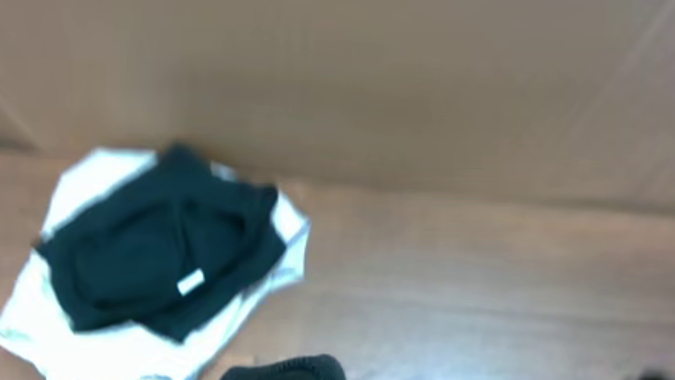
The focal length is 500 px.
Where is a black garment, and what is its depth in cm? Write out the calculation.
Position in the image: (180, 222)
Endpoints: (71, 318), (256, 186)
Size in the image = sqrt((256 - 71)**2 + (318 - 186)**2) = 227 px
Actual size ~ 22.3 cm
Depth = focal length * actual size / size in the image = 500 * 22.3 / 227 = 49.1 cm
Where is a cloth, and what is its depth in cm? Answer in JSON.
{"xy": [122, 360], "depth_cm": 48.0}
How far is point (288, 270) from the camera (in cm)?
60.3
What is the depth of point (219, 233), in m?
0.50
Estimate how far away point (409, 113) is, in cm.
54.1
